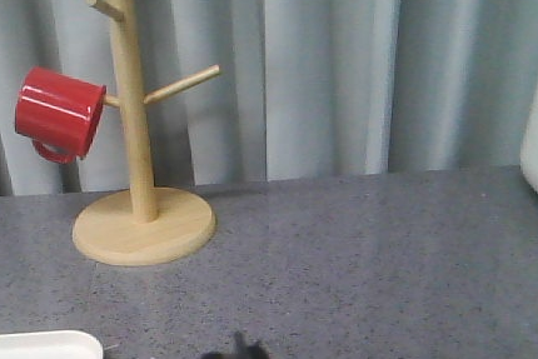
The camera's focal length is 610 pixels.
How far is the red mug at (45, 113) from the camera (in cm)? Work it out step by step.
Physical span ≈ 7.1 cm
Edge pixels: (17, 105), (96, 129)
Apparent span = √((96 - 17)² + (129 - 105)²) = 83 px
Depth = focal length · physical span / apparent span = 610 · 7.1 / 83 = 52.2 cm
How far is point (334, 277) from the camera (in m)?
0.562
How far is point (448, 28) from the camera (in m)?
0.672
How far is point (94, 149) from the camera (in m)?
0.718
